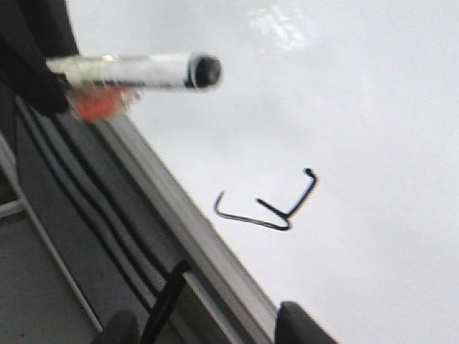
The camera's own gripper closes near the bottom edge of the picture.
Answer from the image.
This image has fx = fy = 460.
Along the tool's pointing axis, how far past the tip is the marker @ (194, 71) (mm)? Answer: 83
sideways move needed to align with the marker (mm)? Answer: 5 to the left
